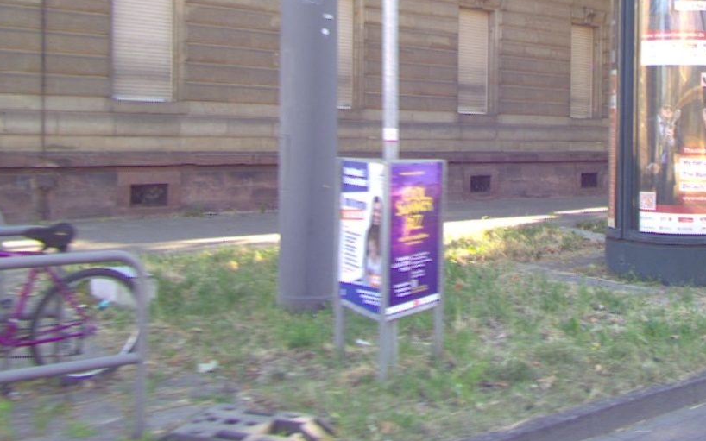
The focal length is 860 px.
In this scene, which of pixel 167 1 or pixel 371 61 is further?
pixel 371 61

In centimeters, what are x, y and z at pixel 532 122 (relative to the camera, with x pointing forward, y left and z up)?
(1824, -390, 204)

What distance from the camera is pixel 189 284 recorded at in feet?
24.7

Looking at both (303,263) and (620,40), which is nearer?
(303,263)

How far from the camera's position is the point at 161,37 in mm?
13783

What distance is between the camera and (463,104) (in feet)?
57.4

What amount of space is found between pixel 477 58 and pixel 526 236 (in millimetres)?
7558

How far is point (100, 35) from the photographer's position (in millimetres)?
12925

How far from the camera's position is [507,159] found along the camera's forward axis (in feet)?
58.4

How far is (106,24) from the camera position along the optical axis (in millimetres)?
12945

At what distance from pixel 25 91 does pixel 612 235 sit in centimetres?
830

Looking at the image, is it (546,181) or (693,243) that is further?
(546,181)

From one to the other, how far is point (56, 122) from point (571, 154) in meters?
11.0

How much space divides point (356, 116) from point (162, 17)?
378 cm

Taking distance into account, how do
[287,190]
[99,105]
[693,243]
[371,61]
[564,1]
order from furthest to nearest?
1. [564,1]
2. [371,61]
3. [99,105]
4. [693,243]
5. [287,190]

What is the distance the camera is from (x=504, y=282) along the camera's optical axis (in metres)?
7.77

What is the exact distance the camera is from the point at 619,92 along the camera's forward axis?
9.03 m

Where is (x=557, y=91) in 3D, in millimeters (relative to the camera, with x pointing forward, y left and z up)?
(18553, -4553, 2757)

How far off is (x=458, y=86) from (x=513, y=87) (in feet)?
4.35

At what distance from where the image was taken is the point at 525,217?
526 inches

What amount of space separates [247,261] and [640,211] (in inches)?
161

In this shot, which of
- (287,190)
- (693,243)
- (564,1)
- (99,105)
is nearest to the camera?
(287,190)

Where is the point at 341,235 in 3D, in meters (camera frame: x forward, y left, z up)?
(5.49, 0.06, -0.09)
